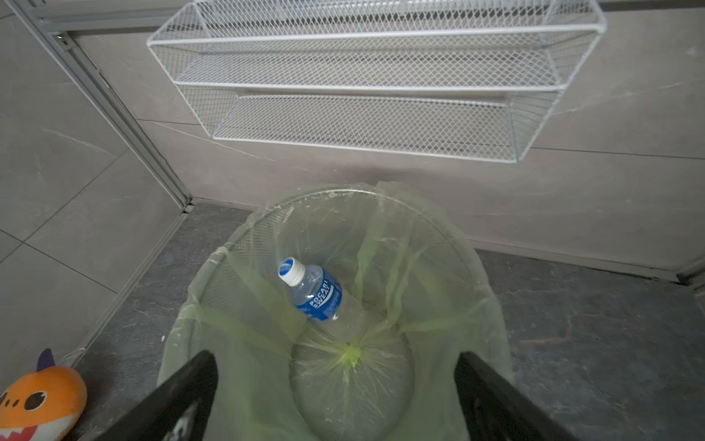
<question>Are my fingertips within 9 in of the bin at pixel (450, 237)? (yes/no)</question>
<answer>Yes</answer>
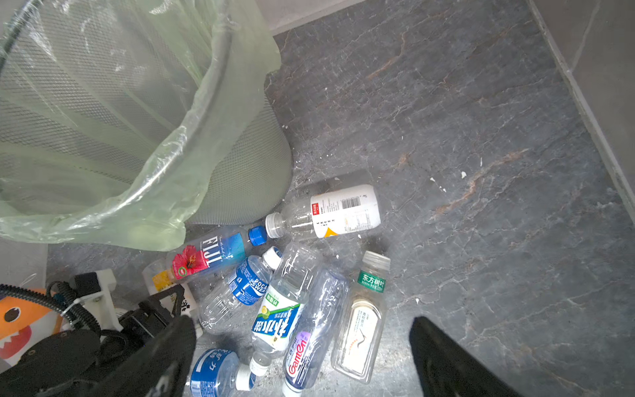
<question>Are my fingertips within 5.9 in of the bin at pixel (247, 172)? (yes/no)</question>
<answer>No</answer>
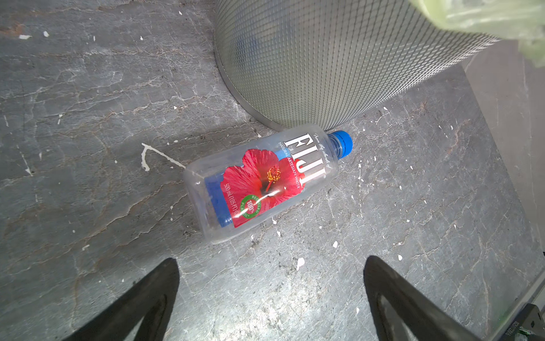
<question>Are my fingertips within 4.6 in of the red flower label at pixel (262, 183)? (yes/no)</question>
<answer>Yes</answer>
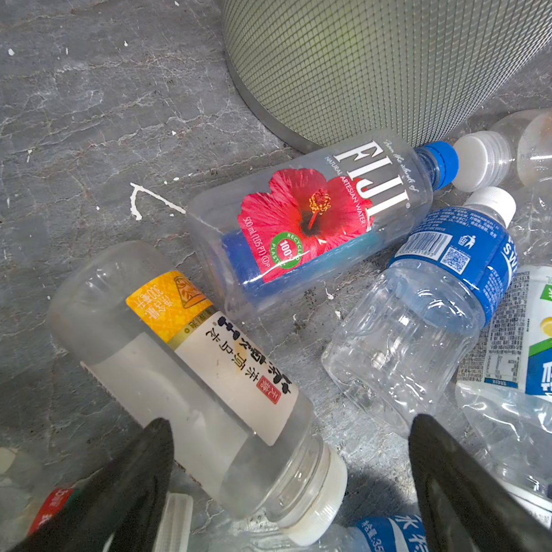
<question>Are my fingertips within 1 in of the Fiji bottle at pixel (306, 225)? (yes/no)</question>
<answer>No</answer>
